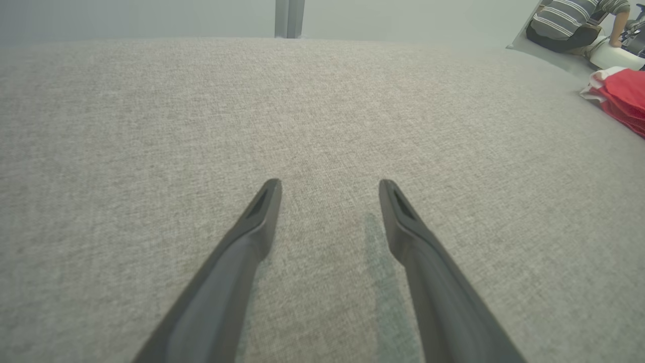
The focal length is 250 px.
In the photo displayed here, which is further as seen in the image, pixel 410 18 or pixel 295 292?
pixel 410 18

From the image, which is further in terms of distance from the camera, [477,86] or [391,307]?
[477,86]

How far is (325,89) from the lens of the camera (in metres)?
0.176

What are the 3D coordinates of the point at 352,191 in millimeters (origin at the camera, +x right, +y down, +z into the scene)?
(15, 8, 118)

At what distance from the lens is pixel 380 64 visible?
0.227 metres

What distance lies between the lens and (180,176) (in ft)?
0.349

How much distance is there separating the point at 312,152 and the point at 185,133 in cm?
6.6

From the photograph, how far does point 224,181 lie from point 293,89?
90 millimetres

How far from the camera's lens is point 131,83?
0.146 meters

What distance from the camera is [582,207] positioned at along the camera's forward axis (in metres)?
0.145

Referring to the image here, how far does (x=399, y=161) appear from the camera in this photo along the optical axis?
0.138 metres

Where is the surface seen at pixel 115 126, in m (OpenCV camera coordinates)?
(-0.104, -0.024, 0.119)

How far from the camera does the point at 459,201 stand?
4.99 inches

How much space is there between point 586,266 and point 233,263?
168mm

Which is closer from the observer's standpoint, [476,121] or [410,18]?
[476,121]

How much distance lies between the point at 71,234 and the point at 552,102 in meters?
0.393

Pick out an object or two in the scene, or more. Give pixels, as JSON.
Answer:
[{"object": "seated person", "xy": [569, 24]}]

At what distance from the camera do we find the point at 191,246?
0.088 meters
